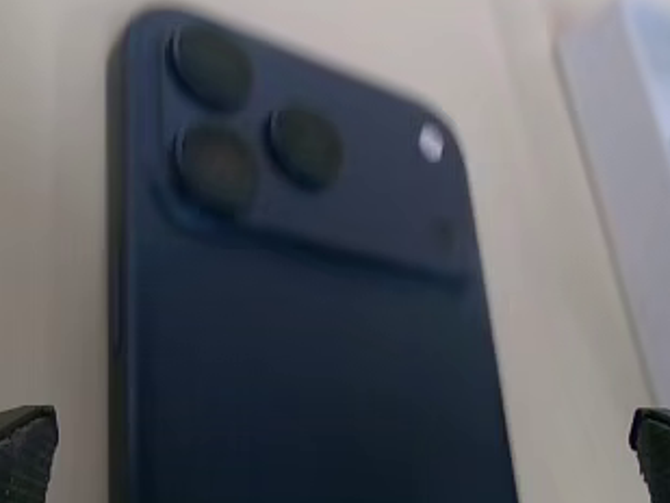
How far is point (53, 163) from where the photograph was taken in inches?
5.46

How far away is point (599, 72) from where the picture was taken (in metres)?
0.25

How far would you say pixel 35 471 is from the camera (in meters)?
0.09

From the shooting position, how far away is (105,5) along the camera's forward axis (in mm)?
159

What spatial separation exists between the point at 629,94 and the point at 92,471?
0.593 feet

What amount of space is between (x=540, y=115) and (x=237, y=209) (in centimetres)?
12.1

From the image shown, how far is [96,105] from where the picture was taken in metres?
0.15

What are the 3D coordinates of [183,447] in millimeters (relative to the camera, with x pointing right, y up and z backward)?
(-22, -28, -121)

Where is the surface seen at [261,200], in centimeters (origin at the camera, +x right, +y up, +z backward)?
(-1.3, 0.9, -15.0)

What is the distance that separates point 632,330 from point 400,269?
0.298 feet

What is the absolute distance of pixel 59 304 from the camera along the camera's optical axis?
128mm

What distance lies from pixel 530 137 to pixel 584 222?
2.6 centimetres

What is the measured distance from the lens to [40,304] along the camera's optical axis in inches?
4.98

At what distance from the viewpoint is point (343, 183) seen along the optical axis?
0.17 meters

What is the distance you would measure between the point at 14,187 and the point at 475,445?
0.10 metres

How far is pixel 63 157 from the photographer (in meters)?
0.14

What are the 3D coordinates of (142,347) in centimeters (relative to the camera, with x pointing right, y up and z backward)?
(-2.8, -1.4, -12.4)
